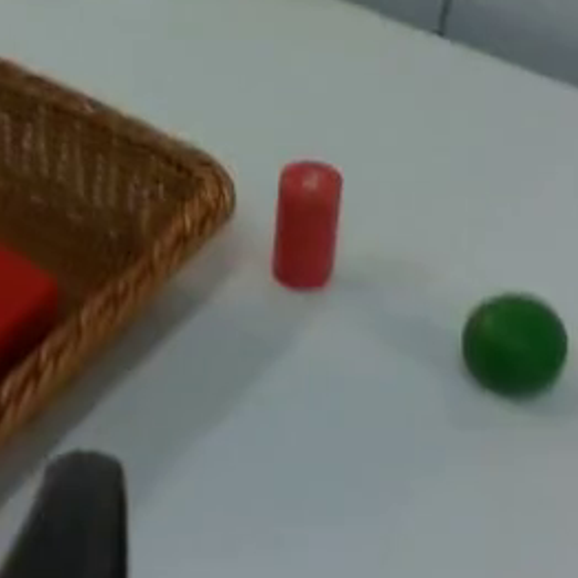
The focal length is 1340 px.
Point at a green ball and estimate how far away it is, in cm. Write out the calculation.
Location: (517, 338)
Endpoints: (515, 294), (515, 395)
Apparent span = 395 - 294 = 101 px
Actual span ~ 4.4 cm
Depth = focal length * actual span / apparent span = 1340 * 4.4 / 101 = 58.4 cm
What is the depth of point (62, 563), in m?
0.09
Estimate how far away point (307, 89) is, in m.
0.78
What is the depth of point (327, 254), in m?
0.64
